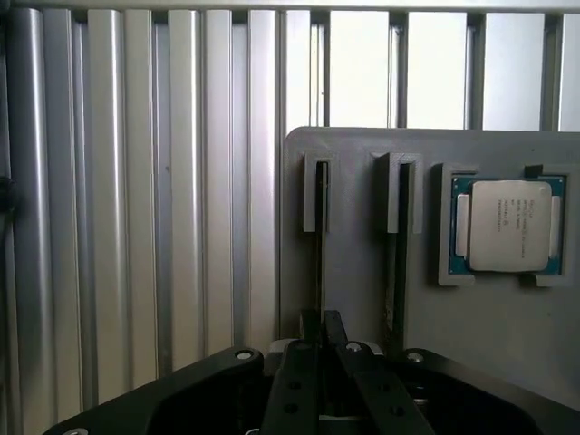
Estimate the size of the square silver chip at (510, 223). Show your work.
Real span ~ 4.2 cm
Edge pixels: (508, 271), (512, 180)
Span in the image = sqrt((512 - 508)**2 + (271 - 180)**2) = 91 px
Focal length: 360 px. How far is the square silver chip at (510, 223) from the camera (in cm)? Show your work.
Distance = focal length * real span / span in the image = 360 * 4.2 / 91 = 16.6 cm
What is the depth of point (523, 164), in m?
0.17
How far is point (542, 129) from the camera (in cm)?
18.4
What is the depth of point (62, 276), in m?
0.18
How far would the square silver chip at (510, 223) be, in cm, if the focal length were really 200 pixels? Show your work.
Distance = focal length * real span / span in the image = 200 * 4.2 / 91 = 9.2 cm
